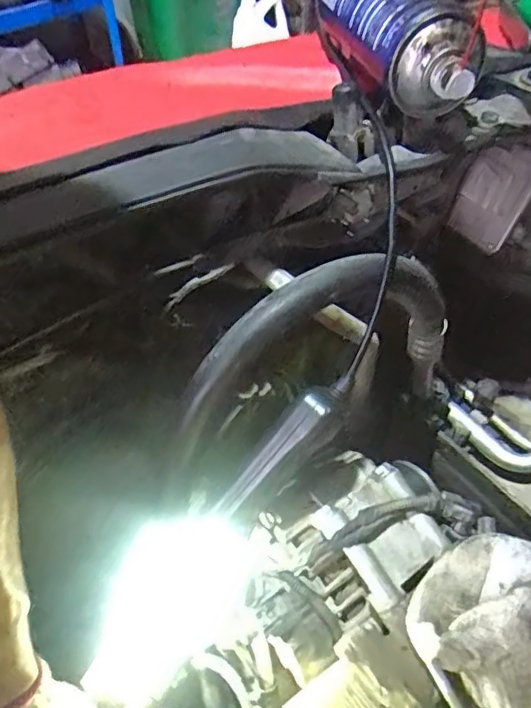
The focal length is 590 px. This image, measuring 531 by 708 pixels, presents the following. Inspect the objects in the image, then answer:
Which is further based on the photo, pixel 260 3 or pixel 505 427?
pixel 260 3

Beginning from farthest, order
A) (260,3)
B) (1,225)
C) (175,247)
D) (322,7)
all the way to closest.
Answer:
(260,3) → (322,7) → (175,247) → (1,225)

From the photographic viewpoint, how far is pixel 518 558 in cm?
37.5

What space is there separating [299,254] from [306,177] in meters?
0.062

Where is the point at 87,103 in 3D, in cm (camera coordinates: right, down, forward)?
(-14.1, -19.8, 45.8)

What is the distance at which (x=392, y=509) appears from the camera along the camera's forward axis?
0.407 m

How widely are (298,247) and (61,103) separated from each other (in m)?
0.226

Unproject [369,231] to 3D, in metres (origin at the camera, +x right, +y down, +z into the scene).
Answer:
(0.077, -0.091, 0.438)

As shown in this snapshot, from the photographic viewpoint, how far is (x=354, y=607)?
42.5 centimetres

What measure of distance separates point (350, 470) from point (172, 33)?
6.578 ft

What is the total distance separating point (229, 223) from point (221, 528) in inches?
9.43

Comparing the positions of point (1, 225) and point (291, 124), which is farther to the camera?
point (291, 124)

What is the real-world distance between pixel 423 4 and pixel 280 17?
1982 millimetres

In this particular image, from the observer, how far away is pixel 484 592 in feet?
1.230

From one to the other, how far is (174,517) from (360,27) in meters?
0.387

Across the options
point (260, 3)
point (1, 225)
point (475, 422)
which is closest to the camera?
point (1, 225)

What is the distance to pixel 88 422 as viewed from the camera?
423 mm

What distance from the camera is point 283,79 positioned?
460 mm

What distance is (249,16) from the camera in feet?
6.479

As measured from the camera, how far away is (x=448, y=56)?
34.1 centimetres

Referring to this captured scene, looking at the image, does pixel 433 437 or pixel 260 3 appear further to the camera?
pixel 260 3

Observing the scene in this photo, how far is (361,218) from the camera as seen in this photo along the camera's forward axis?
1.398 feet

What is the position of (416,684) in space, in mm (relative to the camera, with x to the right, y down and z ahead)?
(94, 206, 371)
